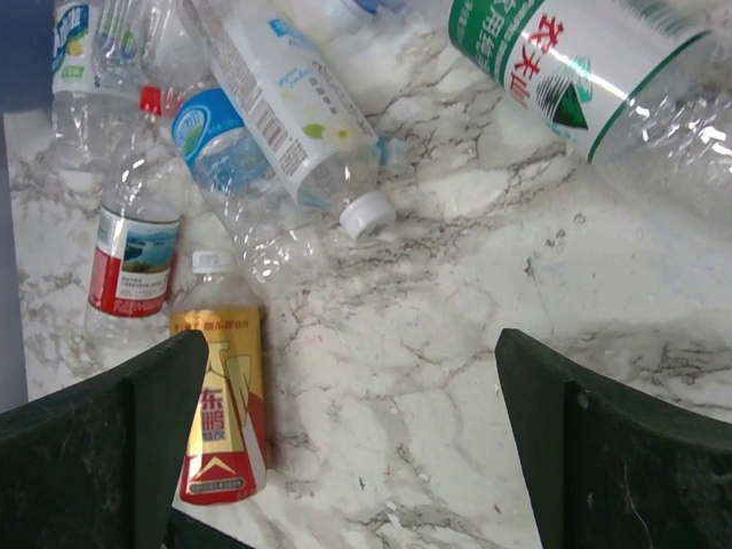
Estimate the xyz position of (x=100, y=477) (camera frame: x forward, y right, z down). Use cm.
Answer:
(9.1, -4.9, 3.8)

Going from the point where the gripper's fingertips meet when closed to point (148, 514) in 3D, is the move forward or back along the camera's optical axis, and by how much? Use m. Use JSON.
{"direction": "back", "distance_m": 0.039}

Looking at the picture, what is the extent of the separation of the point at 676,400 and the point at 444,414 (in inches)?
5.00

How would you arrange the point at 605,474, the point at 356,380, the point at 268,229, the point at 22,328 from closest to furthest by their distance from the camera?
the point at 605,474 < the point at 356,380 < the point at 268,229 < the point at 22,328

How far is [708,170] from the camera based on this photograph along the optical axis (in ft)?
0.715

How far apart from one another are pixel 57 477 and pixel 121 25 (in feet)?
1.473

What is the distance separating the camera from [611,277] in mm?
245

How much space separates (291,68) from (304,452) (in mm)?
274

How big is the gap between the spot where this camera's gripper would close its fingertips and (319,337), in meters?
0.217

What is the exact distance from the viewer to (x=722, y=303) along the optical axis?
0.219 m

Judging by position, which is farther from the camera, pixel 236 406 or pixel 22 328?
pixel 22 328

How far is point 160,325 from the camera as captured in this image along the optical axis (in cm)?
48.3

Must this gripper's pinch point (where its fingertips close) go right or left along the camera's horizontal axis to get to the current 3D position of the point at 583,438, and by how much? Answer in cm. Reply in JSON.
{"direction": "right", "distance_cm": 4.6}

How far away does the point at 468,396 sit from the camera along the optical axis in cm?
29.6

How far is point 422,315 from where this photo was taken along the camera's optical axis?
1.018 ft

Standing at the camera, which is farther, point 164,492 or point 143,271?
point 143,271

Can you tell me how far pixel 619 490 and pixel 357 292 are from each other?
266mm

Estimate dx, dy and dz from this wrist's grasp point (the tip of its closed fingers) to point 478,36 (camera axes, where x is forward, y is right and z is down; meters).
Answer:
(0.068, 0.055, -0.124)

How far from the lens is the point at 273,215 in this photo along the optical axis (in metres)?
0.379

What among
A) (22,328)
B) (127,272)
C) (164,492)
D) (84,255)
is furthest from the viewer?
(22,328)

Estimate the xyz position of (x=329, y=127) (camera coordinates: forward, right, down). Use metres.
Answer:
(0.277, -0.020, -0.082)

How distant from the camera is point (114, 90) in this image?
431mm

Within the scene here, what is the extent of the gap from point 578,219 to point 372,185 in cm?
11.7

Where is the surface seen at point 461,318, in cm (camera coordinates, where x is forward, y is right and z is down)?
(29.5, 5.7, 2.6)

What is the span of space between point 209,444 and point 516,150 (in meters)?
0.279

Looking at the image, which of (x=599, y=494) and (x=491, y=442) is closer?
(x=599, y=494)

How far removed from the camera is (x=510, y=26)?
20.3 centimetres
